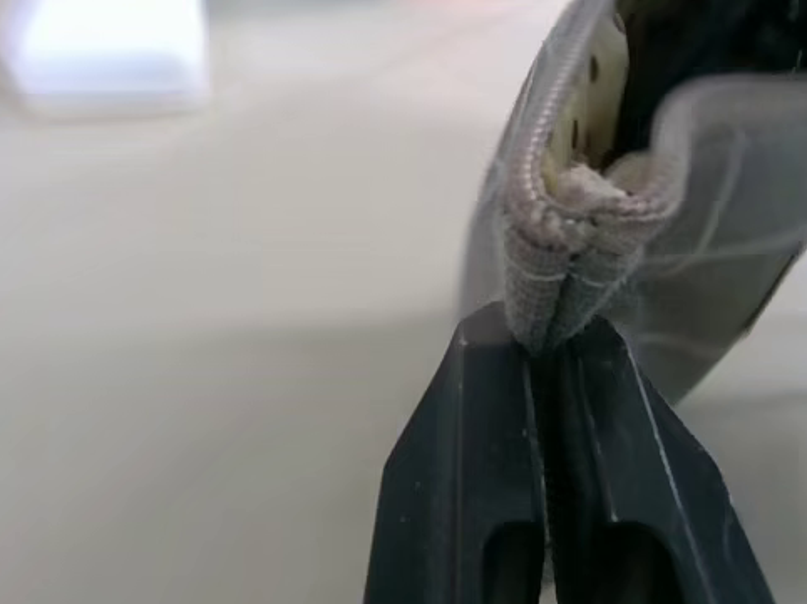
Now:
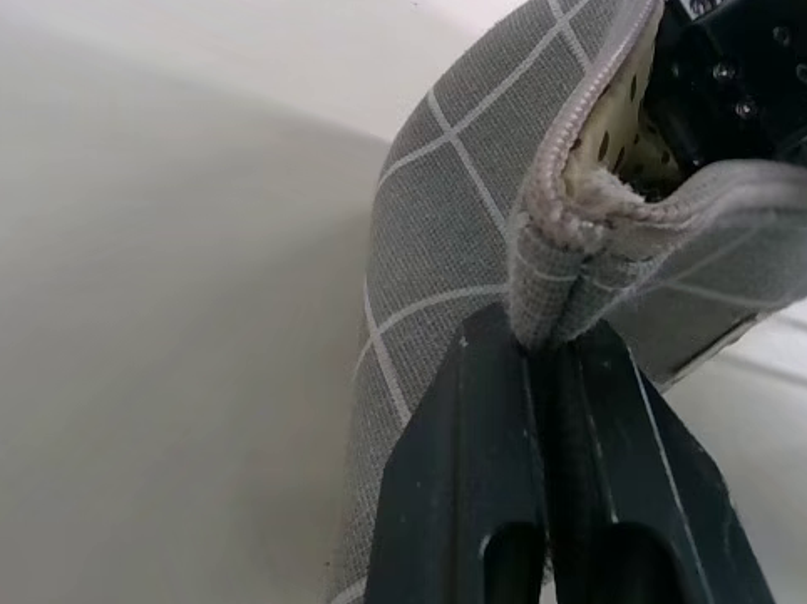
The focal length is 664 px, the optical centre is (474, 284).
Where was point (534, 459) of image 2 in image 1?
on the gripper
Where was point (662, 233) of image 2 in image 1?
on the gripper
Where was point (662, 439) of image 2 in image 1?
on the gripper
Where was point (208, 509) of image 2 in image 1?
out of view
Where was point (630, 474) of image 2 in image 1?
on the gripper
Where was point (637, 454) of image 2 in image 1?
on the gripper
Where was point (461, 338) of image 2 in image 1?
on the gripper
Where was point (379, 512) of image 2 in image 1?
on the gripper
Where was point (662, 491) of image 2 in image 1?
on the gripper
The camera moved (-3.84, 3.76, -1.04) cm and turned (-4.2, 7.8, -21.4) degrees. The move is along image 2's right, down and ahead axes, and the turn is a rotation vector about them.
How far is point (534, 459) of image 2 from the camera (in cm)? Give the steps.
In image 1: it moves with the camera, so can't triangulate
Estimated depth ≈ 6.2 cm
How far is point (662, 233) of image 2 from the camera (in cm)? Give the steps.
In image 1: it moves with the camera, so can't triangulate
Estimated depth ≈ 6.5 cm
